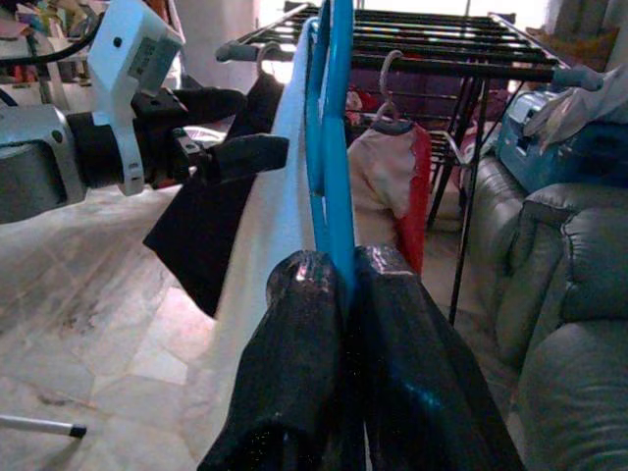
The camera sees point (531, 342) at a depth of 34.8 inches.
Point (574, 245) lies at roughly 27.5 inches from the camera.
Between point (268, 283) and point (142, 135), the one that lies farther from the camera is point (142, 135).
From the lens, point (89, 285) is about 50.8 inches away.
